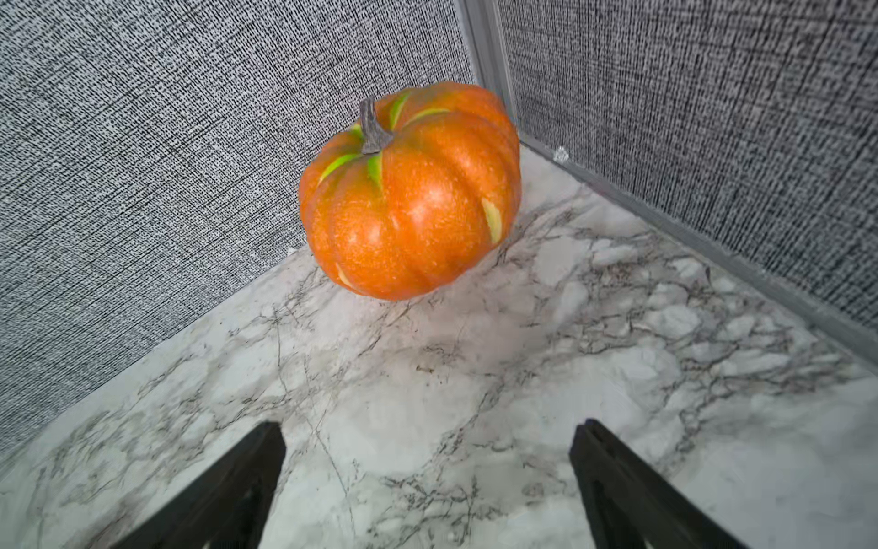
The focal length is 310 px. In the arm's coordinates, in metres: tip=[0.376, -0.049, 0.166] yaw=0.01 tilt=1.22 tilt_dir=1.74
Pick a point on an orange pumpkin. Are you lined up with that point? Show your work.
Orange pumpkin: pixel (411, 195)
Spot straight below the gripper: (519, 501)
Offset right in the image ≈ -0.024 m
Offset up in the image ≈ 0.154 m
Image right, in the arm's axes = (cos(yaw), sin(yaw)) = (cos(0.01), sin(0.01)) = (1.000, 0.010)
Image up, in the arm's axes = (-sin(yaw), cos(yaw)) = (-0.010, 1.000)
Move = offset right × image right + offset up × image up = -0.024 × (1.000, 0.010) + 0.154 × (-0.010, 1.000) = (-0.026, 0.154) m
Target = tip + move = (0.376, -0.049) + (-0.026, 0.154) = (0.350, 0.105) m
Length of the move = √((-0.026)² + 0.154²) = 0.156 m
Lined up (within 0.02 m)? 0.156 ≥ 0.02, so no
